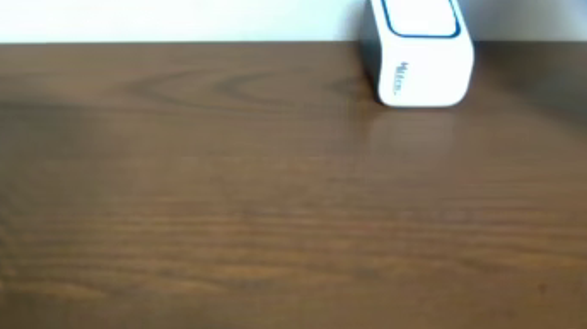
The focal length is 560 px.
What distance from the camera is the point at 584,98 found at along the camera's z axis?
0.587m

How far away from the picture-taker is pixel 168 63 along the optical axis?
21.86 inches

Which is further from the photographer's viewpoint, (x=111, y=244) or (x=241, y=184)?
(x=241, y=184)

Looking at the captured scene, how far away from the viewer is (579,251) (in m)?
0.410

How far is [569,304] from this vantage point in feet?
1.214

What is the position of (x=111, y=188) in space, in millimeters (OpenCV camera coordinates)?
(-136, 18, 408)

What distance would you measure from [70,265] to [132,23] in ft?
1.010

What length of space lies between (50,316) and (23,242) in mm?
66

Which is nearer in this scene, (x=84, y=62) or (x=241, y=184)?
(x=241, y=184)

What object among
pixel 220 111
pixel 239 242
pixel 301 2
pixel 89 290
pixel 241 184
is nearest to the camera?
pixel 89 290

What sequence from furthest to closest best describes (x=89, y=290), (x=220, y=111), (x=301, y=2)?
(x=301, y=2) → (x=220, y=111) → (x=89, y=290)

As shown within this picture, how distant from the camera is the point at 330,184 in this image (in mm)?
438

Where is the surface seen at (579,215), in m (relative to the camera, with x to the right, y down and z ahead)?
(0.224, 0.041, 0.442)

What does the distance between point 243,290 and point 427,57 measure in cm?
27.4

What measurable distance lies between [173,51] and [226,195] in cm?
22.6

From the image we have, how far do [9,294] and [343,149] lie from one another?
10.94 inches

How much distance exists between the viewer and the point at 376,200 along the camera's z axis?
42.9 centimetres

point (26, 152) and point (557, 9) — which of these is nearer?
point (26, 152)

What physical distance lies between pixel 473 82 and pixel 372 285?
1.010 feet

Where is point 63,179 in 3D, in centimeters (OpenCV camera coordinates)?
(-17.4, 1.2, 41.0)

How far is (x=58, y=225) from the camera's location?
37.3cm

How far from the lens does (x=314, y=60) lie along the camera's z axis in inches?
23.26

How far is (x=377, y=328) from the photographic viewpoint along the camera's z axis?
1.112 feet
